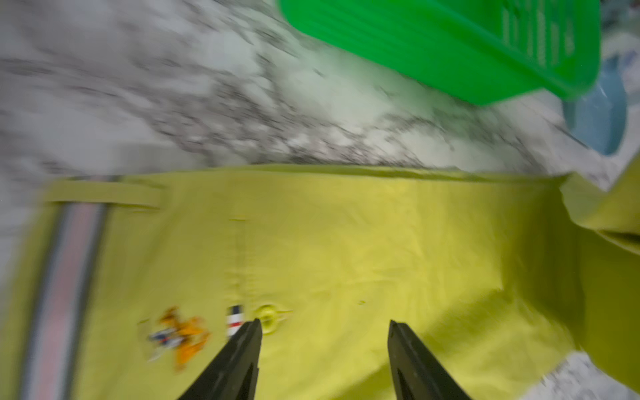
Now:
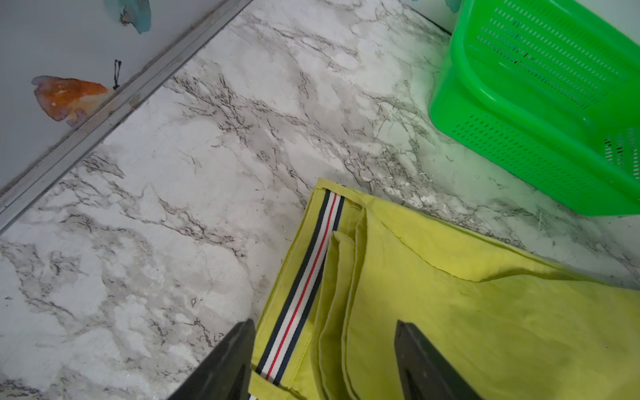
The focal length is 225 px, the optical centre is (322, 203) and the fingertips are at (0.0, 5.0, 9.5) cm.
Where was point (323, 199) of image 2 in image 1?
[52, 221]
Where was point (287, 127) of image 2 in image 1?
[11, 83]
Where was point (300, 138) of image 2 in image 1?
[48, 98]
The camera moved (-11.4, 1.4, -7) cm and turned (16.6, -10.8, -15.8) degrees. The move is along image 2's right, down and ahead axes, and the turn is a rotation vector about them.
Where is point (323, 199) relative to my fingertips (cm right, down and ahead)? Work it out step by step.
Match in image 1: (52, 221)
Lens distortion: small
Without the rotation = (52, 221) rotated by (-16.6, 10.8, 15.8) degrees = (130, 220)
Disparity in x = 130 - 323 = -193 px
Pixels from centre = 130 - 322 = -192 px
Depth = (focal length * move right - pixels from centre * move ahead) / disparity = (225 * (-11.4) - (-192) * (-7)) / (-193) = (-2565 - 1344) / (-193) = -3909 / (-193) = 20.3 cm
Right of the camera = (x - centre x) * depth / focal length = (323 - 322) * 20.3 / 225 = 0.1 cm
Down from the camera = (y - centre y) * depth / focal length = (199 - 203) * 20.3 / 225 = -0.4 cm
Offset = (right, down, depth) - fingertips = (0.1, -0.4, 20.3) - (0.0, 5.0, 9.5) = (0.1, -5.4, 10.8) cm
If I closed now, would that point be between the fingertips? no
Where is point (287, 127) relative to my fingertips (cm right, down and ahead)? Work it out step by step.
Match in image 1: (11, 83)
Lens distortion: small
Without the rotation = (11, 83) rotated by (-16.6, 10.8, 15.8) degrees = (158, 119)
Disparity in x = 158 - 287 = -129 px
Pixels from centre = 158 - 322 = -164 px
Depth = (focal length * move right - pixels from centre * move ahead) / disparity = (225 * (-11.4) - (-164) * (-7)) / (-129) = (-2565 - 1148) / (-129) = -3713 / (-129) = 28.8 cm
Right of the camera ~ -4.5 cm
Down from the camera ~ -9.2 cm
Offset = (right, down, depth) - fingertips = (-4.5, -9.2, 28.8) - (0.0, 5.0, 9.5) = (-4.5, -14.2, 19.3) cm
If I closed now, would that point be between the fingertips? no
